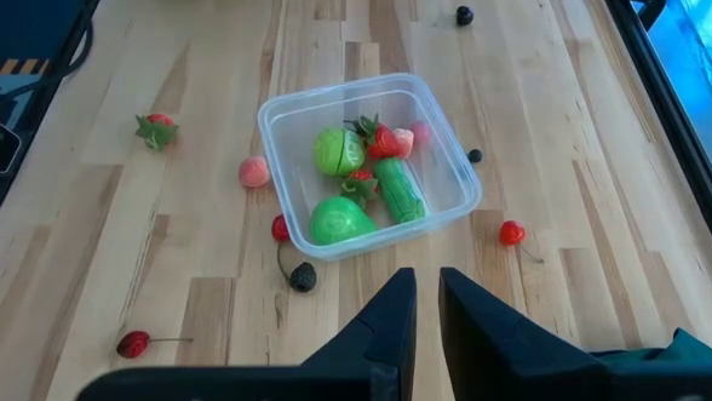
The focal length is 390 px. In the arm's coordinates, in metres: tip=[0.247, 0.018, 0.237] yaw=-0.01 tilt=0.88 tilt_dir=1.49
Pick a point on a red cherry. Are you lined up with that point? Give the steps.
Red cherry: pixel (512, 229)
Going straight down, the gripper lands at: (378, 388)
Error right in the picture ≈ 0.130 m
Error up in the picture ≈ 0.145 m
Picture right, in the arm's axes = (cos(yaw), sin(yaw)) = (cos(-0.01), sin(-0.01)) = (1.000, -0.010)
Picture up, in the arm's axes = (-sin(yaw), cos(yaw)) = (0.010, 1.000)
Move = error right × picture right + error up × picture up = 0.130 × (1.000, -0.010) + 0.145 × (0.010, 1.000) = (0.131, 0.144) m
New position = tip + move = (0.247, 0.018) + (0.131, 0.144) = (0.378, 0.162) m
Length of the move = √(0.131² + 0.144²) = 0.195 m
Lined up (within 0.02 m)? 0.195 ≥ 0.02, so no
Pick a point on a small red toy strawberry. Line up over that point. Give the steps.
Small red toy strawberry: pixel (158, 130)
Going straight down, the gripper lands at: (378, 388)
Error right in the picture ≈ -0.232 m
Error up in the picture ≈ 0.237 m
Picture right, in the arm's axes = (cos(yaw), sin(yaw)) = (cos(-0.01), sin(-0.01)) = (1.000, -0.010)
Picture up, in the arm's axes = (-sin(yaw), cos(yaw)) = (0.010, 1.000)
Move = error right × picture right + error up × picture up = -0.232 × (1.000, -0.010) + 0.237 × (0.010, 1.000) = (-0.230, 0.239) m
New position = tip + move = (0.247, 0.018) + (-0.230, 0.239) = (0.017, 0.257) m
Length of the move = √((-0.230)² + 0.239²) = 0.332 m
Lined up before the move (within 0.02 m)? 0.332 ≥ 0.02, so no
